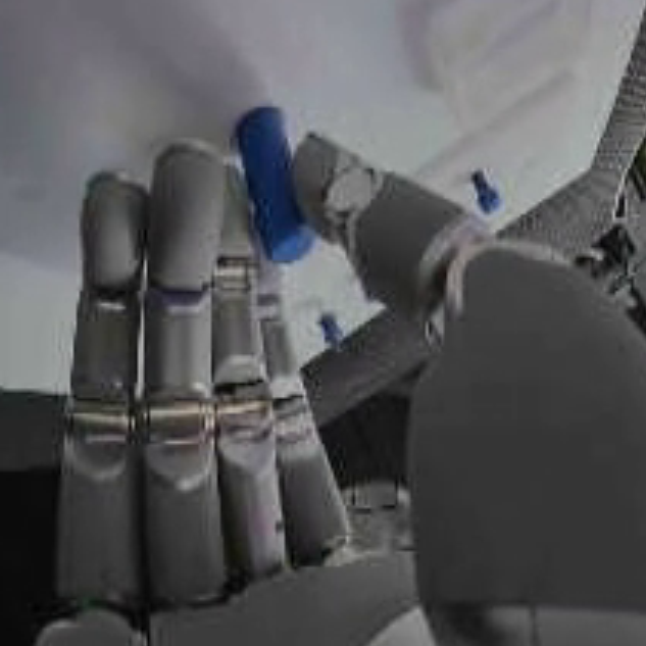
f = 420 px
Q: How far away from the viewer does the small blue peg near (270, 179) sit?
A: Measured from the camera, the small blue peg near (270, 179) is 11.5 cm away.
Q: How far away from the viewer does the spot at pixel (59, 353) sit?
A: Measured from the camera, the spot at pixel (59, 353) is 19.4 cm away.
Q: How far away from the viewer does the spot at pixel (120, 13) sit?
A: Measured from the camera, the spot at pixel (120, 13) is 8.5 cm away.
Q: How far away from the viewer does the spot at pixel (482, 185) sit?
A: Measured from the camera, the spot at pixel (482, 185) is 21.9 cm away.
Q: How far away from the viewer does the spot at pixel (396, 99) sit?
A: Measured from the camera, the spot at pixel (396, 99) is 15.9 cm away.
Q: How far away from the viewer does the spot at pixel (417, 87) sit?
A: Measured from the camera, the spot at pixel (417, 87) is 15.8 cm away.
